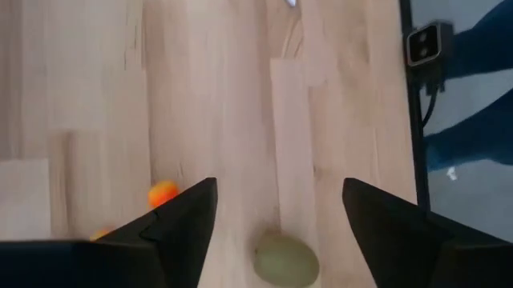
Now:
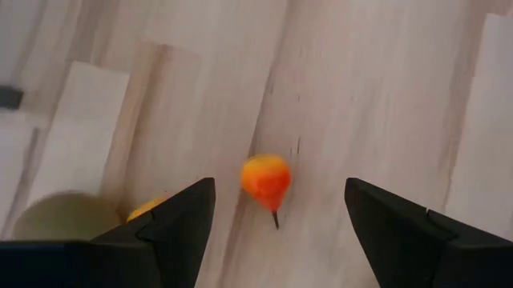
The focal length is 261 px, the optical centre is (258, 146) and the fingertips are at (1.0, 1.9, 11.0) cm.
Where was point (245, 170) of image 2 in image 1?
[150, 196]
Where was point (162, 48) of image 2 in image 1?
[67, 133]
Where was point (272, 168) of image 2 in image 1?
[165, 190]
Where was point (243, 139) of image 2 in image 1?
[144, 175]
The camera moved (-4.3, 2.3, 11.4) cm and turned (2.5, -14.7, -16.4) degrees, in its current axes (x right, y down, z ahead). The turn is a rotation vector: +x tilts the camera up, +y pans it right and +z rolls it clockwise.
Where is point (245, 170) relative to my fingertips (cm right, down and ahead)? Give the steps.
Same point in image 1: (150, 196)
Lens distortion: small, but the shift is too small to rely on once the turn is undone
Depth ≈ 15.1 cm
Right of the camera = (x − centre x) × depth / focal length = (245 − 258) × 15.1 / 261 = -0.8 cm
Down from the camera = (y − centre y) × depth / focal length = (170 − 146) × 15.1 / 261 = 1.4 cm
Offset = (right, down, depth) − fingertips = (-0.8, 1.4, 15.1) − (1.0, 1.9, 11.0) = (-1.8, -0.5, 4.1) cm
Between the fingers? no
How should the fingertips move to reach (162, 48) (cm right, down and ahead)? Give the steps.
Same point in image 1: (67, 133)
Lens distortion: small
Corrected for the turn = (67, 133) rotated by (-2.5, 14.7, 16.4) degrees = (163, 108)
Parallax in y = 108 − 48 = 60 px
Pixels from centre = 108 − 146 = -38 px
Depth = (focal length × move down − pixels from centre × move ahead) / parallax = (261 × 2.3 − (-38) × 11.4) / 60 = (600.3 − (-433.2)) / 60 = 1033.5 / 60 = 17.2 cm
Right of the camera = (x − centre x) × depth / focal length = (162 − 258) × 17.2 / 261 = -6.3 cm
Down from the camera = (y − centre y) × depth / focal length = (48 − 146) × 17.2 / 261 = -6.5 cm
Offset = (right, down, depth) − fingertips = (-6.3, -6.5, 17.2) − (1.0, 1.9, 11.0) = (-7.3, -8.4, 6.2) cm
Between the fingers? no
